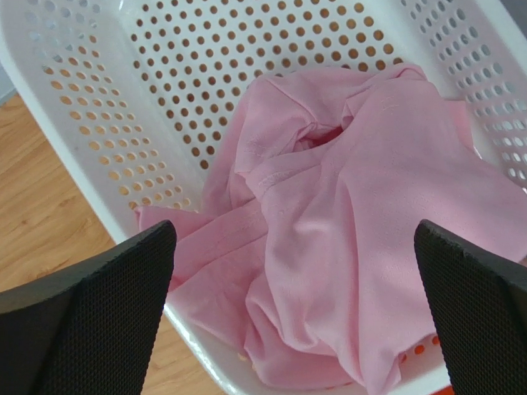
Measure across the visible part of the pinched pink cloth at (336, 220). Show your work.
Physical size ~ 20.4 cm
Edge pixels: (218, 336), (458, 102)
Size in the image = sqrt((458 - 218)**2 + (336 - 102)**2) = 335 px
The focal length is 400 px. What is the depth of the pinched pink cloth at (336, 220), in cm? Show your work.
Depth = focal length * physical size / size in the image = 400 * 20.4 / 335 = 24.4 cm
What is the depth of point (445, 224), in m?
0.209
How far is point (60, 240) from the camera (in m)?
0.345
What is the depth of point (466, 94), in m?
0.252
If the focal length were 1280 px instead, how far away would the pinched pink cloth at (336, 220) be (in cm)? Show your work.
Depth = focal length * physical size / size in the image = 1280 * 20.4 / 335 = 77.9 cm
